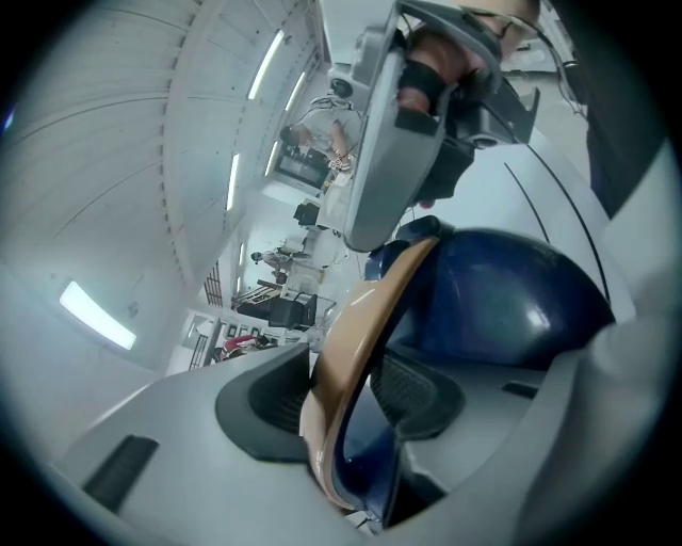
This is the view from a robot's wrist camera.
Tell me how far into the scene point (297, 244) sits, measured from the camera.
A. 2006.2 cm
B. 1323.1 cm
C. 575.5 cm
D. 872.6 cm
C.
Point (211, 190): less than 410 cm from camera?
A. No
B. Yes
B.
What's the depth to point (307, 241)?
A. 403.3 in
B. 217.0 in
B.
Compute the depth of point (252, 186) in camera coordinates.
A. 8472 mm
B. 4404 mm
B.
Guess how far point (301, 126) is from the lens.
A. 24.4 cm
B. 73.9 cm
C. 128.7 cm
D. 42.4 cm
C.
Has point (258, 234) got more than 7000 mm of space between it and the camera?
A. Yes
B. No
B.
